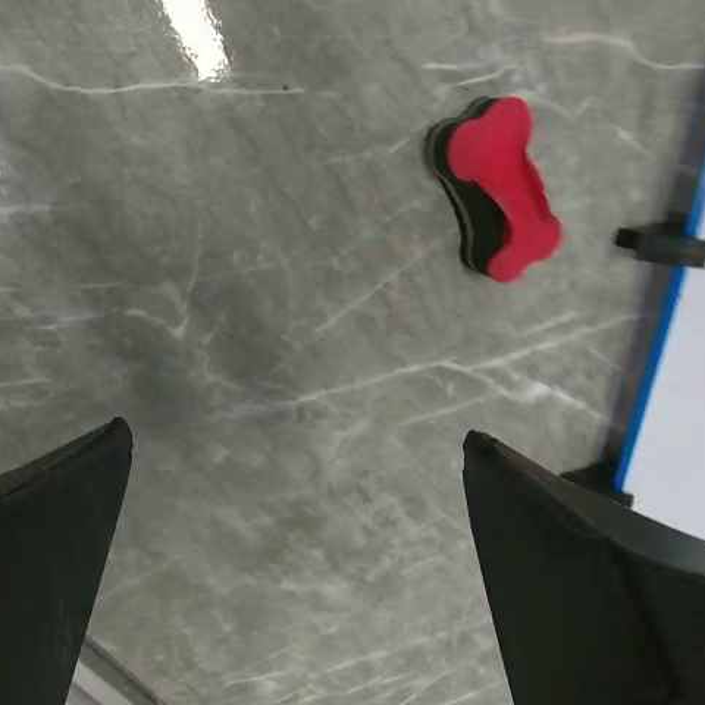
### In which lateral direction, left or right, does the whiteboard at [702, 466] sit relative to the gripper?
Right for the whiteboard at [702, 466].

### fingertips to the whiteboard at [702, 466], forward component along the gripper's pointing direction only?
That'd be 2.9in.

